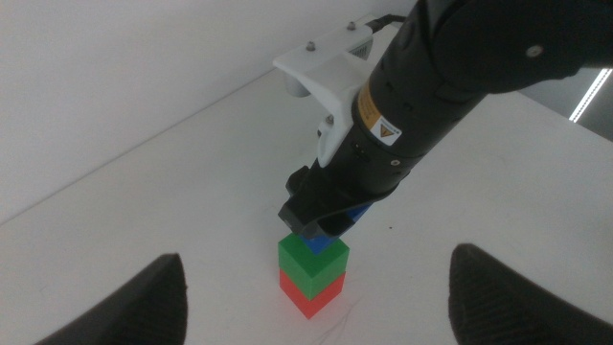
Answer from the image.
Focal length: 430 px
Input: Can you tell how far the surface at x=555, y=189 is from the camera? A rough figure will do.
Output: 0.61 meters.
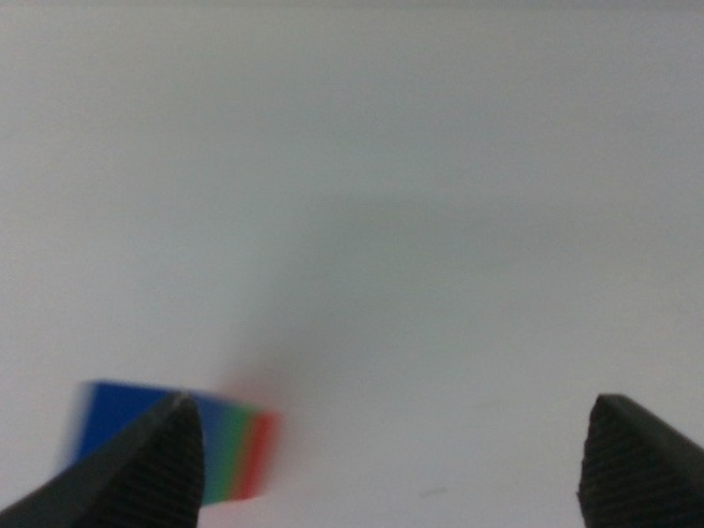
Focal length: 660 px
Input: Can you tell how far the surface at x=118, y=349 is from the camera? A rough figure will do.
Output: 0.45 meters.
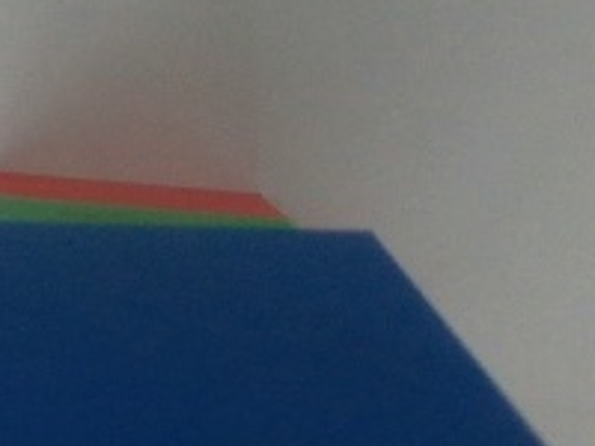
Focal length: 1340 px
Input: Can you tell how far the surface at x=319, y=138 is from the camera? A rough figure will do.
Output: 0.24 meters.
